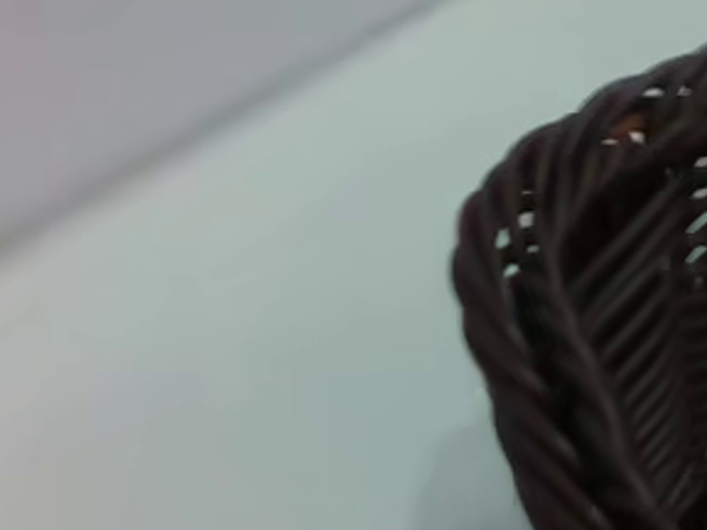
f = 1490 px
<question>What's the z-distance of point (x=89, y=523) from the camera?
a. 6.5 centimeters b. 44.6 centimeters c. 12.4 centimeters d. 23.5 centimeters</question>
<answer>b</answer>
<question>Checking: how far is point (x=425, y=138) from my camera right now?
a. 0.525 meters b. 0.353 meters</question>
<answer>a</answer>
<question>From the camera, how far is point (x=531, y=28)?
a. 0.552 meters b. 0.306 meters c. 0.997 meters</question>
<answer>a</answer>
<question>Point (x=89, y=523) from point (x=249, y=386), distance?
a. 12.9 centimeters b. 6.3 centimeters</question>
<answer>b</answer>
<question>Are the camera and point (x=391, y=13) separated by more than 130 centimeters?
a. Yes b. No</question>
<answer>b</answer>
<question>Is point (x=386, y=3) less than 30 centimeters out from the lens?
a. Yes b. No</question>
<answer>b</answer>
